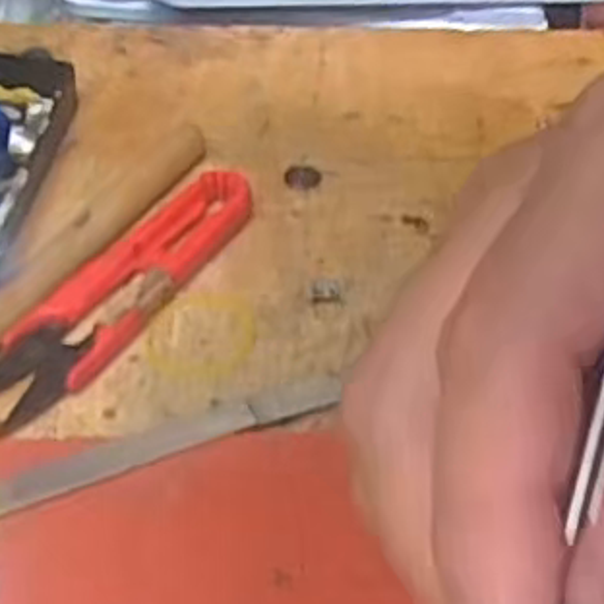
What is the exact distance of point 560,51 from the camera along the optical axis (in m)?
0.381

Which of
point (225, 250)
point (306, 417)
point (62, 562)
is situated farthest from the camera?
point (225, 250)

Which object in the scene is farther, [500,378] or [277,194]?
[277,194]

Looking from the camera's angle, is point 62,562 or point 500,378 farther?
point 62,562

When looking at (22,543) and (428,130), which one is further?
(428,130)

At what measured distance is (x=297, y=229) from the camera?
316 millimetres

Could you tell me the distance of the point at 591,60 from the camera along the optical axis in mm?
377

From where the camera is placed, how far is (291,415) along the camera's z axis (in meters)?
0.264

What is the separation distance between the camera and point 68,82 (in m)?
0.338

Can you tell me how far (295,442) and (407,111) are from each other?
13.8cm

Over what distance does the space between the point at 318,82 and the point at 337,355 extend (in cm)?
11.6

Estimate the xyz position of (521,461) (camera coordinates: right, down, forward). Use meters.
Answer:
(0.028, 0.020, 0.144)

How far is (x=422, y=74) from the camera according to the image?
1.210 ft

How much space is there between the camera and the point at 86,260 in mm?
292

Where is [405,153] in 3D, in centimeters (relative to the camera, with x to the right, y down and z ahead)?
(3.1, -4.4, 33.9)

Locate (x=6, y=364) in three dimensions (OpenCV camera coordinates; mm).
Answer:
(-73, 16, 273)

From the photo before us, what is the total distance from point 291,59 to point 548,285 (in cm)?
23.9

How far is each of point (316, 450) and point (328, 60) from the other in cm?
16.1

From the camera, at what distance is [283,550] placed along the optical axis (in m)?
0.236

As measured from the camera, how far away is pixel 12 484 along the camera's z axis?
9.53 inches

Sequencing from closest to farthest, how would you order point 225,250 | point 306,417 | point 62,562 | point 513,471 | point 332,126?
point 513,471
point 62,562
point 306,417
point 225,250
point 332,126

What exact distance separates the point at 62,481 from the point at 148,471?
0.019 m
